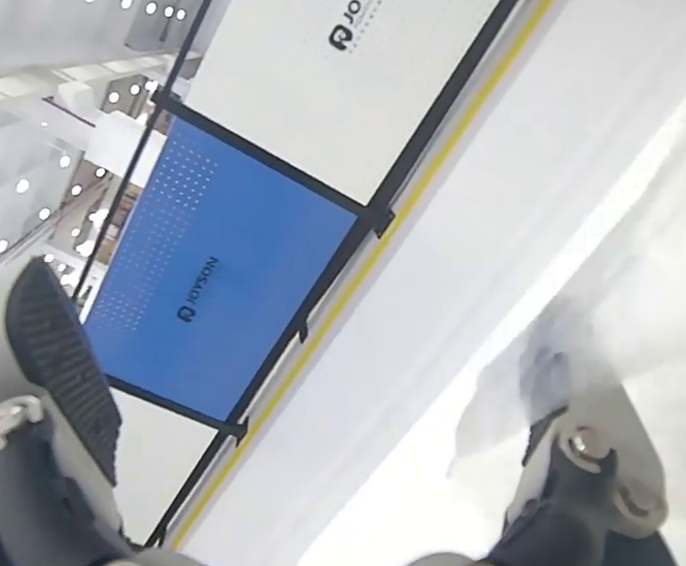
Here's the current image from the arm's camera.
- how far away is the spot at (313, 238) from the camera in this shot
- It's about 242 cm away.
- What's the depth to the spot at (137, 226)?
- Estimated at 225 cm.
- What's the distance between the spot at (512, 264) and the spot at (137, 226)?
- Roughly 168 cm in a straight line.
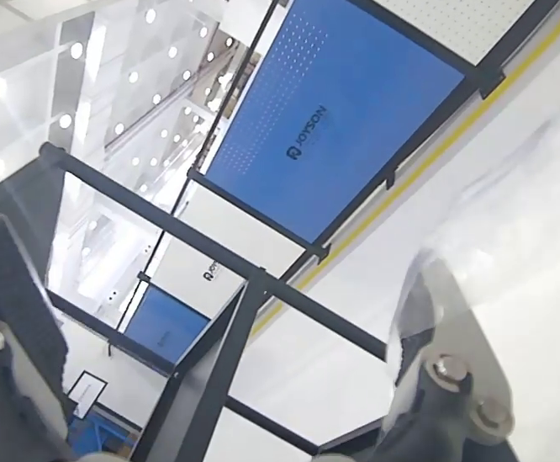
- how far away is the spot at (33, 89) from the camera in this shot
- It's about 398 cm away.
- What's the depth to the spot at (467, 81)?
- Estimated at 216 cm.
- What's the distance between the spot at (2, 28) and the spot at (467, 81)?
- Roughly 371 cm in a straight line.
